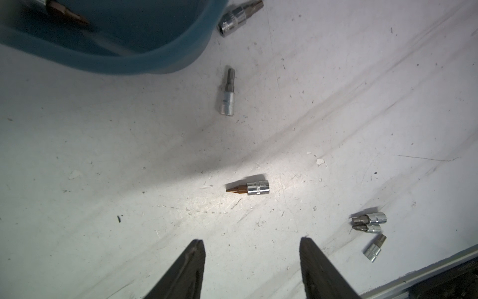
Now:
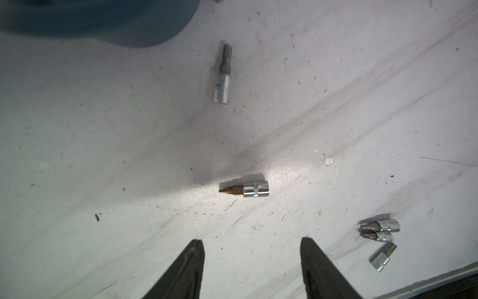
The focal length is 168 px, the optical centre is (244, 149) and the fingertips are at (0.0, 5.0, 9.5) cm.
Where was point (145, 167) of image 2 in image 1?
[162, 171]
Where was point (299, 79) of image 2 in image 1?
[290, 94]
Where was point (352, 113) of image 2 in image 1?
[336, 120]
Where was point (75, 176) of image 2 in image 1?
[102, 182]
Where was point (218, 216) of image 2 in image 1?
[225, 214]
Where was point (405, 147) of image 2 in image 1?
[384, 147]
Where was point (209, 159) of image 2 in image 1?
[216, 163]
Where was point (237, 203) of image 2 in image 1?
[242, 202]
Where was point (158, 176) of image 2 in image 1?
[173, 179]
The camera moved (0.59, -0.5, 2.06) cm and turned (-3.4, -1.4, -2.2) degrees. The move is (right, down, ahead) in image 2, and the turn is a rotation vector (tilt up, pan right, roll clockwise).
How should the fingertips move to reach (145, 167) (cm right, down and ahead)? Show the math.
Same point in image 1: (162, 171)
Lens distortion: small
Without the rotation = (162, 171) rotated by (3.4, 1.4, 2.2) degrees = (167, 158)
Shift in x = 167 − 145 = 22 px
Pixels from centre = 167 − 244 = -77 px
Depth = (focal length × move right − pixels from centre × move ahead) ÷ shift = (168 × 0.59 − (-77) × 2.06) ÷ 22 = (99.12 − (-158.62)) ÷ 22 = 257.74 ÷ 22 = 11.7 cm
Right of the camera = (x − centre x) × depth ÷ focal length = (145 − 244) × 11.7 ÷ 168 = -6.9 cm
Down from the camera = (y − centre y) × depth ÷ focal length = (167 − 149) × 11.7 ÷ 168 = 1.3 cm
Offset = (right, down, depth) − fingertips = (-6.9, 1.3, 11.7) − (0.0, 5.0, 9.5) = (-6.9, -3.7, 2.2) cm
Between the fingers? no
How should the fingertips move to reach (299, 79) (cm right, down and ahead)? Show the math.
Same point in image 1: (290, 94)
Lens distortion: small
Without the rotation = (290, 94) rotated by (3.4, 1.4, 2.2) degrees = (298, 84)
Shift in y = 84 − 79 = 5 px, too small to triangulate
Depth by eye ≈ 11.7 cm
Right of the camera ≈ 3.9 cm
Down from the camera ≈ -4.5 cm
Offset = (right, down, depth) − fingertips = (3.9, -4.5, 11.7) − (0.0, 5.0, 9.5) = (3.9, -9.5, 2.2) cm
Between the fingers? no
